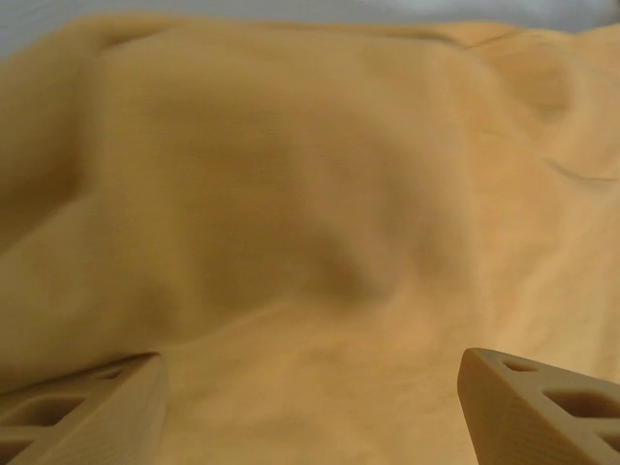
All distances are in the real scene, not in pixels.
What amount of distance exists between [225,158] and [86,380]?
2.32 inches

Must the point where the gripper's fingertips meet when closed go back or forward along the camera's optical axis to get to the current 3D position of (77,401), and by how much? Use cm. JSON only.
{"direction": "back", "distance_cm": 2.2}

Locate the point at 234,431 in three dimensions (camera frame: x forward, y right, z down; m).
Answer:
(0.114, -0.022, 0.061)

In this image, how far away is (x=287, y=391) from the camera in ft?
0.40

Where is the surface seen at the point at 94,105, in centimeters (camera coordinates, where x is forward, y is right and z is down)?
(8.6, -4.9, -2.9)

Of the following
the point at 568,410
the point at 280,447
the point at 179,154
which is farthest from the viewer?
the point at 280,447

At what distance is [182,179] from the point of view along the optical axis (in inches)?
3.71

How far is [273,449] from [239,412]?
0.02 m

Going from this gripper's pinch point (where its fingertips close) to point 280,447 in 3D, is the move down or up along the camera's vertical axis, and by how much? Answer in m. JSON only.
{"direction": "down", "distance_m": 0.036}

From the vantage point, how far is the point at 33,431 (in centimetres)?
6.1

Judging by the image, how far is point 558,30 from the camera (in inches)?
7.99

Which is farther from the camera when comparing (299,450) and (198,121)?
(299,450)

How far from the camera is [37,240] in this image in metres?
0.08

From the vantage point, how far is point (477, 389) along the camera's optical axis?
0.280 feet

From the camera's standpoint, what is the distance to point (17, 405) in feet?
0.23

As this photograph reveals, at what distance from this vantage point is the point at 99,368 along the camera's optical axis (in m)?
0.08

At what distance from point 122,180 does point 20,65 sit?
0.03 meters

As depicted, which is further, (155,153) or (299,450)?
(299,450)

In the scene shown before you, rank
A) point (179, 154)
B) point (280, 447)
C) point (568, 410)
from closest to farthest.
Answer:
point (568, 410), point (179, 154), point (280, 447)

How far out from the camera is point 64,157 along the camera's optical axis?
8.7 cm

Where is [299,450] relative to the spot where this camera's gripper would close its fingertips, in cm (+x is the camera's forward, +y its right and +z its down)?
(3.1, -0.3, 3.9)

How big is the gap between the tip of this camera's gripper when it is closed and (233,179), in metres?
0.05

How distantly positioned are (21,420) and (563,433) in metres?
0.09

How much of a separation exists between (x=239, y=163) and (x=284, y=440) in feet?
0.29

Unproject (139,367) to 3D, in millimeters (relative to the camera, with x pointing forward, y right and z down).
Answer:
(83, -37, 30)

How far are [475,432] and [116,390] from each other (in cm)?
8.0
